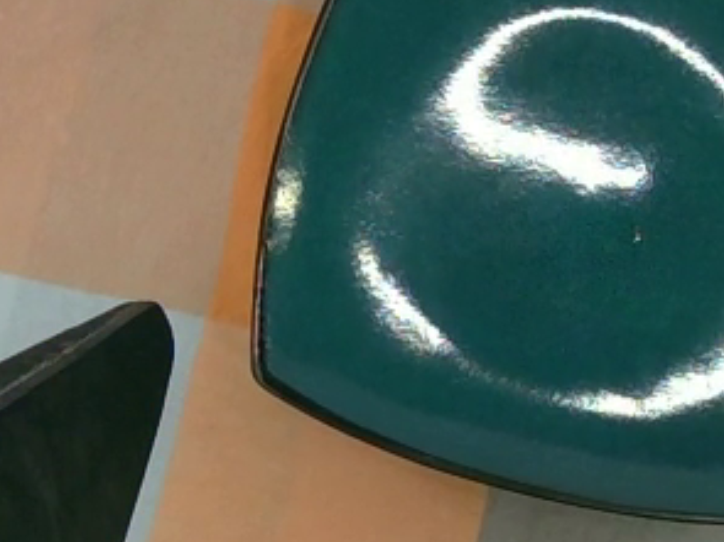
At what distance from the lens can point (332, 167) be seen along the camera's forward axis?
291 millimetres

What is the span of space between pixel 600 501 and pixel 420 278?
0.087 meters

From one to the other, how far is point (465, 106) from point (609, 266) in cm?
6.5

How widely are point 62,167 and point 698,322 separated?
20.6 cm

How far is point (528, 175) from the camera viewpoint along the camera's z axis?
0.286 meters

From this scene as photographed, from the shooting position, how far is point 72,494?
0.123 m

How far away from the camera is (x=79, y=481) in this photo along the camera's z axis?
4.93 inches

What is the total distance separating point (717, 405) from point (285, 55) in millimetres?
174

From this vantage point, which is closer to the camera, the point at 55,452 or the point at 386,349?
the point at 55,452

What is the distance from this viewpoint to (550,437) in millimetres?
287

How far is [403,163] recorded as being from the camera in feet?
0.950

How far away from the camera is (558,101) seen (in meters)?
0.285

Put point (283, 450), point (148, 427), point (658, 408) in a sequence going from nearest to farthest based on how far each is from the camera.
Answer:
point (148, 427)
point (658, 408)
point (283, 450)

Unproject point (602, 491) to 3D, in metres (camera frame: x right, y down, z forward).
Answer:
(0.073, 0.067, 0.288)

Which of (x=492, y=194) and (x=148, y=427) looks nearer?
(x=148, y=427)

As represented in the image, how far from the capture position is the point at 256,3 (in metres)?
0.310

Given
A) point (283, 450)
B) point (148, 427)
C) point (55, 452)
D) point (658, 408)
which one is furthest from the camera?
point (283, 450)

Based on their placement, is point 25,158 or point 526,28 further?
point 25,158

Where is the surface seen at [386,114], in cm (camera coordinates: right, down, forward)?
(0.8, -4.8, 29.0)

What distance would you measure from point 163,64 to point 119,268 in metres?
0.067

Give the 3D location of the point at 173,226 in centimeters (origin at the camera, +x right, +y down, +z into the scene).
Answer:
(-5.9, -1.5, 31.7)

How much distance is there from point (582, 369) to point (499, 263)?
41 mm

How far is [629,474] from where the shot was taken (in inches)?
11.26
